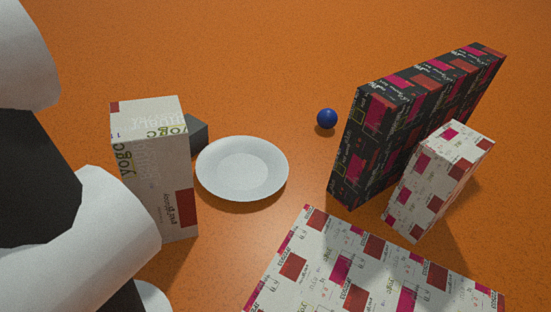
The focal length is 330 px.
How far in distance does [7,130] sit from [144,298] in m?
0.253

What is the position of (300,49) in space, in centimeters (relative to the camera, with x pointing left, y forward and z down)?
(-7.1, 94.5, -30.2)

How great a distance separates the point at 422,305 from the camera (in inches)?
16.95

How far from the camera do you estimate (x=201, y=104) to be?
70.4 cm

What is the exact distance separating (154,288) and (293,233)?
20.2 cm

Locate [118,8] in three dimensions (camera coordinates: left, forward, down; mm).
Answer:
(483, 1027, -455)

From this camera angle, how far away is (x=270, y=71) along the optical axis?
83.4cm

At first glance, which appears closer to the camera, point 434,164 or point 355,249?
point 434,164

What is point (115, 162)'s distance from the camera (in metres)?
0.560

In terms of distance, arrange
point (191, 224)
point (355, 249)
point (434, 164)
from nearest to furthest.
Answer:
point (434, 164) → point (191, 224) → point (355, 249)

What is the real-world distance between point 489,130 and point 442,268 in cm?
41.5

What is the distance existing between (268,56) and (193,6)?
394 mm

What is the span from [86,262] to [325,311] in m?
0.300

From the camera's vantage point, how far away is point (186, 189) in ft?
1.316

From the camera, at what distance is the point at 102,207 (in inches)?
8.82

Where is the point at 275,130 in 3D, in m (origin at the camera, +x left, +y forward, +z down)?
(-0.001, 0.664, -0.050)

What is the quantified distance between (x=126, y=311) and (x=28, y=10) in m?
1.044

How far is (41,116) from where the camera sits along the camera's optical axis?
0.627m

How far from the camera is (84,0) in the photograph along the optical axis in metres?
1.045

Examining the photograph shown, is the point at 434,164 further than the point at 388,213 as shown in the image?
No

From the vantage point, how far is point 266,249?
1.534 feet

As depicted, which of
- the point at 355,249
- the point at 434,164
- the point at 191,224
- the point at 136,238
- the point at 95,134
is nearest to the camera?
the point at 136,238
